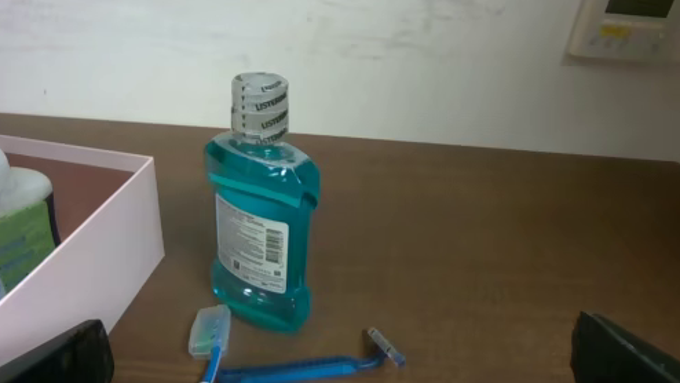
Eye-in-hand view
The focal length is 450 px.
Prompt: In the wrist cam, what up/down offset separates the end effector's pointing axis from the blue razor at (238, 379)?
A. down: 5.9 inches
B. up: 5.9 inches
Response: A.

Prompt: How much further along its pointing direction must the tool tip go to reach the level of the toothbrush at (211, 328)?
A. 11.1 inches
B. 6.3 inches
C. 19.6 inches
D. 3.6 inches
Response: B.

Prompt: Is the pointing axis of your fingers within 1.4 inches of the teal bottle at (263, 174)?
A. Yes
B. No
Response: B.

Prompt: quick check: the blue razor at (238, 379) left or right of the tool tip
A. left
B. right
Response: A.

Prompt: Horizontal alignment with the toothbrush at (211, 328) requires moving which way, left or right?
A. left
B. right
Response: A.

Prompt: Where along the depth axis is the teal bottle at (263, 174), counting from the camera?
A. 15.2 inches
B. 10.0 inches
Response: B.

Prompt: What advance is still needed to bring the fingertips level with the blue razor at (238, 379)?
A. 4.8 inches
B. 9.5 inches
Response: A.

